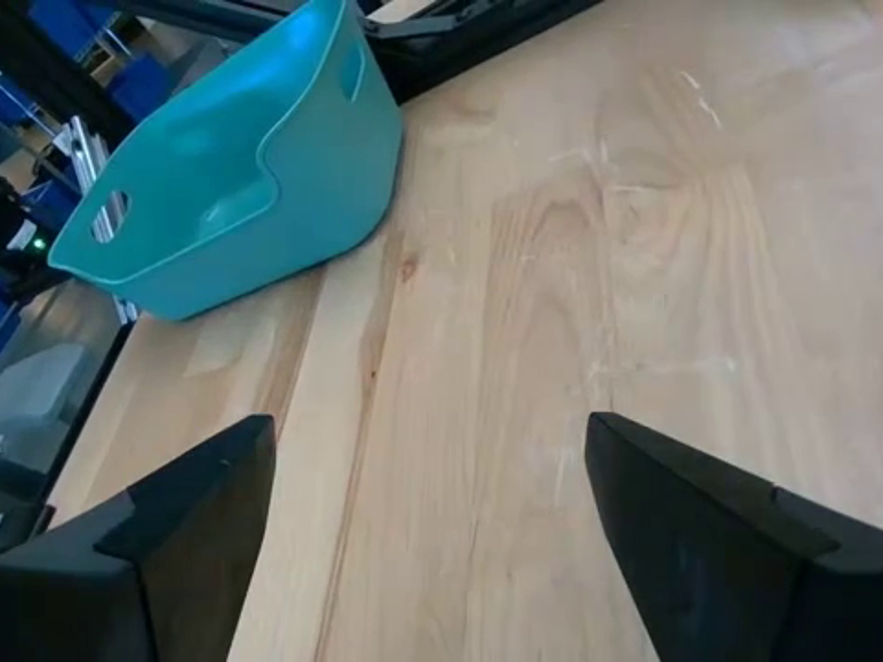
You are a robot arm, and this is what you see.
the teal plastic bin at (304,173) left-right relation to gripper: Left
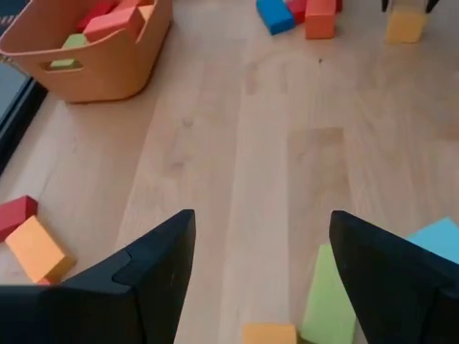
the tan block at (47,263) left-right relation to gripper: Left
